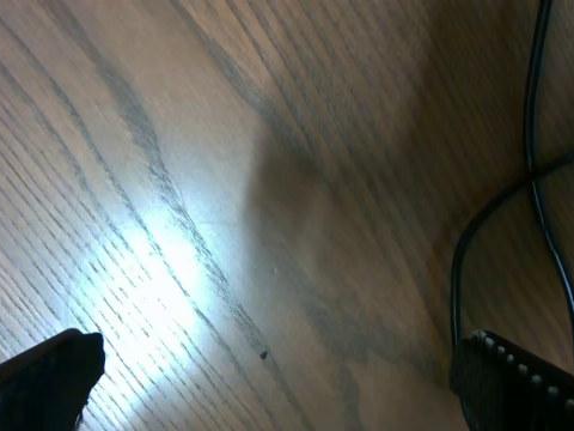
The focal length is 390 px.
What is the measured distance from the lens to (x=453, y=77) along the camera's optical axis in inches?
6.70

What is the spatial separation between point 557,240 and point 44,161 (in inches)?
9.45

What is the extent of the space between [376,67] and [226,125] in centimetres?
7.0

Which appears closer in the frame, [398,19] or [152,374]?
[398,19]

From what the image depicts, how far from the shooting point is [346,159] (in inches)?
6.91

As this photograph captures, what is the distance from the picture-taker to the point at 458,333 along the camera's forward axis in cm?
18.9

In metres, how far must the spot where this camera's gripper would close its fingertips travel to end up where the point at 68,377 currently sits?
0.048

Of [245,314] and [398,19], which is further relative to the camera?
[245,314]

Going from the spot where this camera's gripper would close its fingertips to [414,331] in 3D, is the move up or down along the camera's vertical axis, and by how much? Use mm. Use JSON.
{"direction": "down", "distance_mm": 22}

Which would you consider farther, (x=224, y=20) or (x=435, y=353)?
(x=435, y=353)

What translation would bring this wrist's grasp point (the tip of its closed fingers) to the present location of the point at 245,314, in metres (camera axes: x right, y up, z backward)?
(-0.017, -0.014, -0.092)

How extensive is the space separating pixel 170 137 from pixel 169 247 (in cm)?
5.1

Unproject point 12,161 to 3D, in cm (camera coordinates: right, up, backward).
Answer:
(-12.6, 2.5, -17.4)

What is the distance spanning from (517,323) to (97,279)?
0.668 feet

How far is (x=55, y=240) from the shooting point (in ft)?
0.590

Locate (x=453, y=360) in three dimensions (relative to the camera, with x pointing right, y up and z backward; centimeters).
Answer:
(8.1, -7.1, -19.0)

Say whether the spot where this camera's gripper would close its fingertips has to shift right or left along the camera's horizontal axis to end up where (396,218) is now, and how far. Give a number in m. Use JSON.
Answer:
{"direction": "right", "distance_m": 0.053}

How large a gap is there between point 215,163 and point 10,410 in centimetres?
12.3

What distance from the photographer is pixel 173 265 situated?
18.3cm

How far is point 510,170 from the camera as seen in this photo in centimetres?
17.7

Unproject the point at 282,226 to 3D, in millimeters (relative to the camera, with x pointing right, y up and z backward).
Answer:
(-2, -5, -181)

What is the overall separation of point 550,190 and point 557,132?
1.04 inches

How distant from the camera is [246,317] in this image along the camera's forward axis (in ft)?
0.615

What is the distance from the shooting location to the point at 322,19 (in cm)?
16.6

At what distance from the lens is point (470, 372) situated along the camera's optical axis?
0.320 ft
